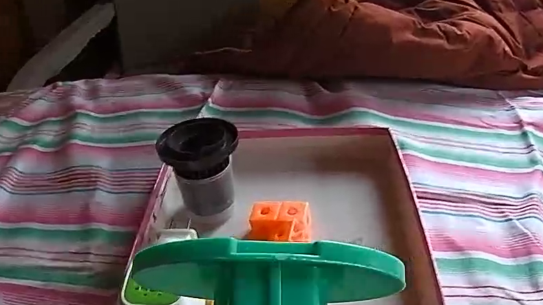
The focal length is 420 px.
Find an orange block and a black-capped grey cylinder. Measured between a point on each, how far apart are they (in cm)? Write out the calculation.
Orange block: pixel (280, 220), depth ≈ 28.7 cm
Black-capped grey cylinder: pixel (203, 168), depth ≈ 28.4 cm
Difference in the image plane ≈ 6.3 cm
Depth difference = 28.7 - 28.4 = 0.3 cm
Total distance = sqrt(difference in the image plane^2 + depth difference^2) = sqrt(6.3^2 + 0.3^2) = 6.3 cm
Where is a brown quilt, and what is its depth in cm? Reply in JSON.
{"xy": [415, 31], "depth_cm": 43.4}
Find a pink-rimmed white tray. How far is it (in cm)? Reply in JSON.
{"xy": [360, 176], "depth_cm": 34.9}
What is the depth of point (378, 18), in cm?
42.3
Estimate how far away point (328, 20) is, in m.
0.42
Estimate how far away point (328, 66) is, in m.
0.46
